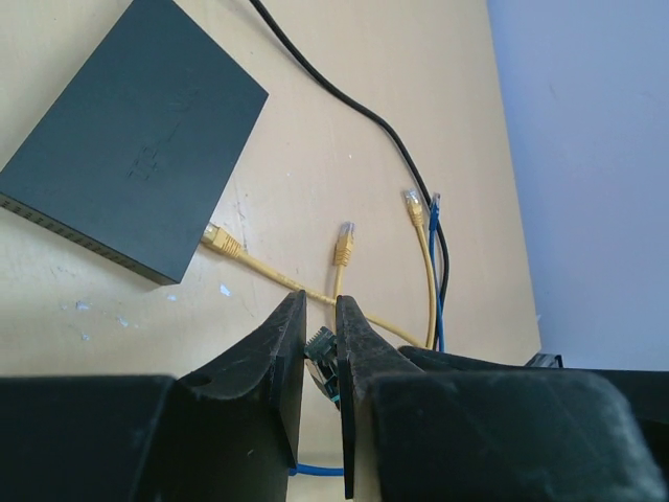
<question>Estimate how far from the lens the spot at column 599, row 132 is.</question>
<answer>664 millimeters</answer>
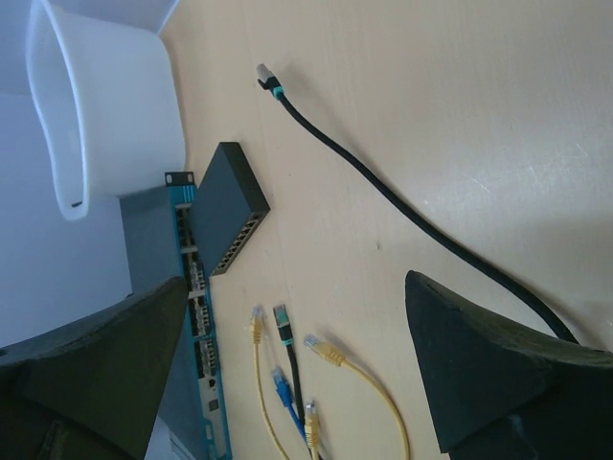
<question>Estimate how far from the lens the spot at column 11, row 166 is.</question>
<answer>715 millimeters</answer>
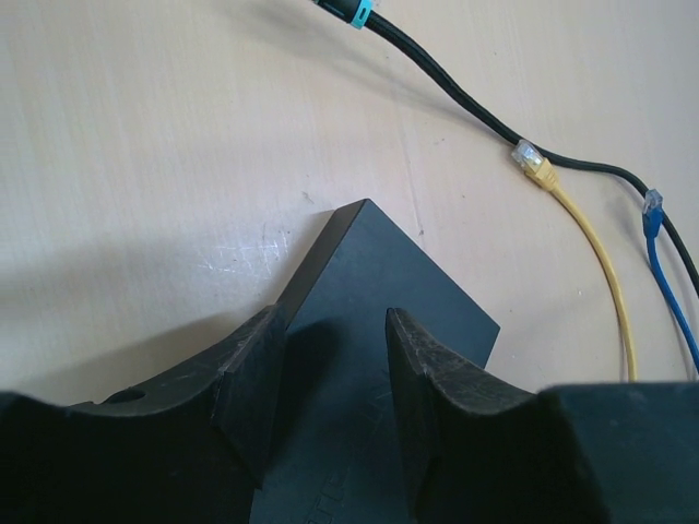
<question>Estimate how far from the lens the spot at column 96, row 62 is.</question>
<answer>142 millimeters</answer>
